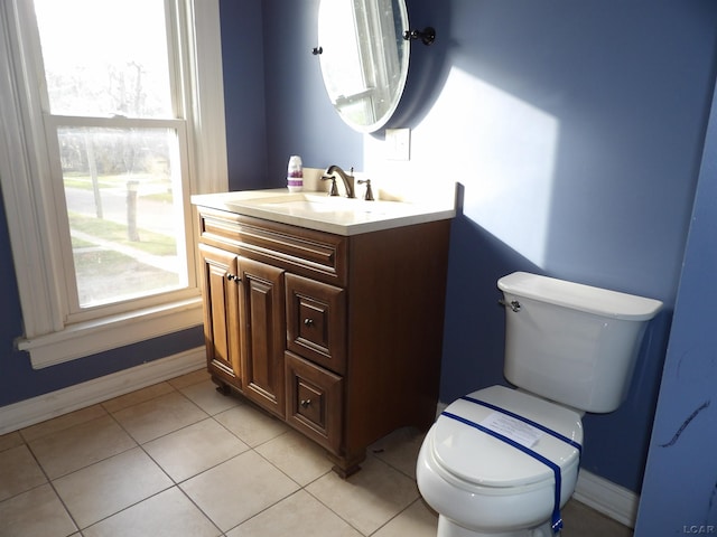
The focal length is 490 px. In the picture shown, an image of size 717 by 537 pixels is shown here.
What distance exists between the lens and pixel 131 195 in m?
2.14

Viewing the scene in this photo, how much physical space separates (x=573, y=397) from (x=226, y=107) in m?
1.93

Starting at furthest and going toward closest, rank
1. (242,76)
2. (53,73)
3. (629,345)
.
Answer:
(242,76), (53,73), (629,345)

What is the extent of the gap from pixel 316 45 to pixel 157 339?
1.53m

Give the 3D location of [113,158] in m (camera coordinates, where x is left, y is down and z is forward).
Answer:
(1.03, -0.47, 2.06)

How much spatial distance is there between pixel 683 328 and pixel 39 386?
220cm

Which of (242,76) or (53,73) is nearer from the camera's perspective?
(53,73)

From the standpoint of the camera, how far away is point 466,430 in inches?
49.6

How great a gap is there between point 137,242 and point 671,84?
2068 mm

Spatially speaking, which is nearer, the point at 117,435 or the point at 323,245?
the point at 323,245

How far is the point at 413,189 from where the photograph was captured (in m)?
1.88

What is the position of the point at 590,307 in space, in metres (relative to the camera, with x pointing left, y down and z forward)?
(-0.62, 0.10, 1.30)

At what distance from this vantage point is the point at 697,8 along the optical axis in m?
1.19

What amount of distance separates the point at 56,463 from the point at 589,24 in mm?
2229

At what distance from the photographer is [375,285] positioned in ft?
5.04

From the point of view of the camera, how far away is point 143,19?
2072mm

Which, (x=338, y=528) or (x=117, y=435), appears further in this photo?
(x=117, y=435)

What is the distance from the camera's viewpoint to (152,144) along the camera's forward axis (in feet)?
7.15

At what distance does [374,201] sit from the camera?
1944 millimetres

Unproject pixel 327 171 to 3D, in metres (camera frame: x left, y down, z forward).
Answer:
(0.13, -0.40, 2.02)

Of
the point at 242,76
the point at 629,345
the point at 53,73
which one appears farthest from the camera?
the point at 242,76

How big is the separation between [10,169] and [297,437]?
4.71 ft

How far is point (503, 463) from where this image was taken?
3.70 ft
